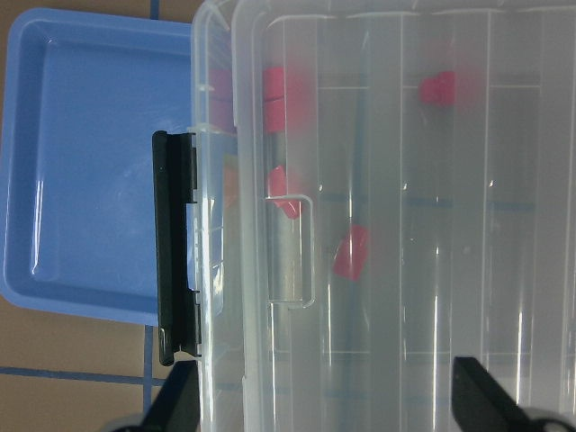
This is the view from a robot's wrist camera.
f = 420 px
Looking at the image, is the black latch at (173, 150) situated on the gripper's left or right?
Confirmed: left.
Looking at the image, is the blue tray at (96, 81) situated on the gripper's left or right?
Confirmed: left.
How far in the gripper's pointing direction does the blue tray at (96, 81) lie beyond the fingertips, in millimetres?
About 333 millimetres, forward only.
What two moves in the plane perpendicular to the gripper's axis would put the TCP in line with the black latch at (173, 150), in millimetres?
Move 100 millimetres to the left and 91 millimetres up.
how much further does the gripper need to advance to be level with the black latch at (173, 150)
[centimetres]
About 16.2 centimetres.
